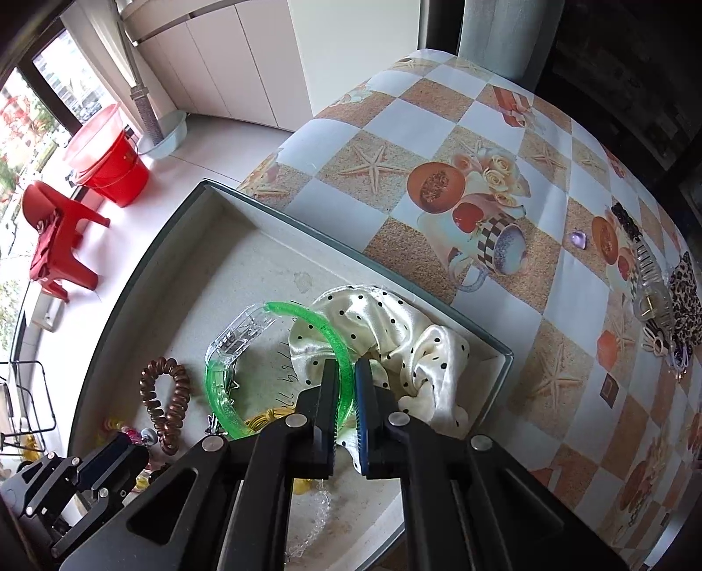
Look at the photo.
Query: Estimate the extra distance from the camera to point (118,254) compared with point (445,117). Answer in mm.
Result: 697
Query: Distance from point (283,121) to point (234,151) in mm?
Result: 269
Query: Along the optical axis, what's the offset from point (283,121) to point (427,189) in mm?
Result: -648
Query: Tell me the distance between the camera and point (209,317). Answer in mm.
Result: 156
